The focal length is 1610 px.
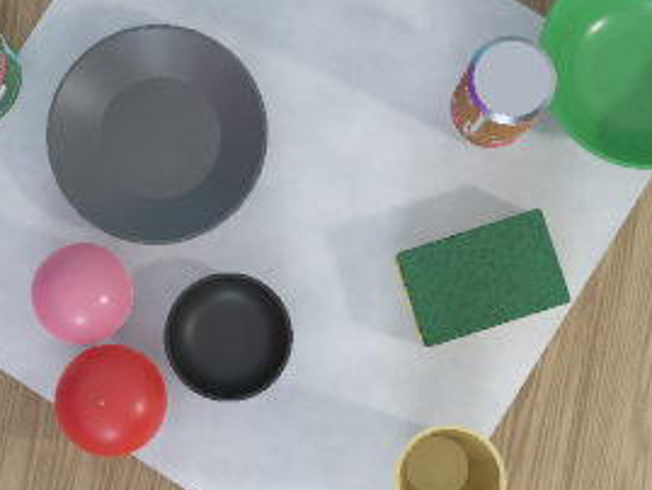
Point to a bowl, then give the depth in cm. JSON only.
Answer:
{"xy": [650, 61], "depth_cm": 108.3}

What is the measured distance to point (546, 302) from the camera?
41.06 inches

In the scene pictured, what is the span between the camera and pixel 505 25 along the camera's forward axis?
3.571 feet

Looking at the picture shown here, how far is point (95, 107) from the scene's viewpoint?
3.532ft

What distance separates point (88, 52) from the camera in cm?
106.4

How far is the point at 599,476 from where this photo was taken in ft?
3.51

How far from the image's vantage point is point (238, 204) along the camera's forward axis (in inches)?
41.63

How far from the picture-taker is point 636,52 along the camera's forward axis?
1083 millimetres

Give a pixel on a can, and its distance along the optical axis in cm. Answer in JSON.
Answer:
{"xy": [502, 93], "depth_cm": 95.0}

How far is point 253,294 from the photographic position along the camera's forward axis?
106.6cm

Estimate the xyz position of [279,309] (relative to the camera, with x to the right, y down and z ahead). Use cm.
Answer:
(-3.0, 4.2, 105.5)

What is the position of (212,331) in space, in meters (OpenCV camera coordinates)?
(-0.076, 0.057, 1.071)
